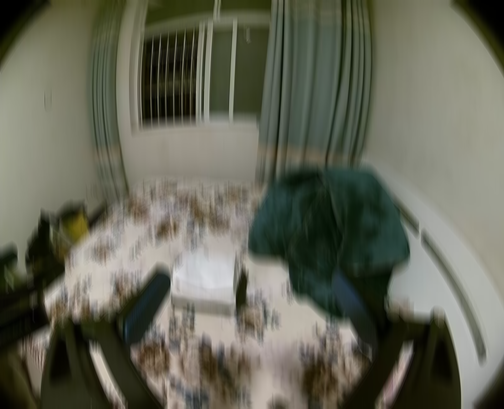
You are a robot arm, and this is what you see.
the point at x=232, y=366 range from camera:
61.1 cm.
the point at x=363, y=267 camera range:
84.9 cm.
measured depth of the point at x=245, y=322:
78.9 cm.
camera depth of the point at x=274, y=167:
185.3 cm.
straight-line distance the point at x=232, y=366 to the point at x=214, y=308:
29.7 cm.
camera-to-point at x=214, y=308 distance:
83.8 cm.
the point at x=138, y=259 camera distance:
102.4 cm.
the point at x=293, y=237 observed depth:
106.1 cm.
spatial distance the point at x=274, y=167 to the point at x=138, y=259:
142.1 cm.
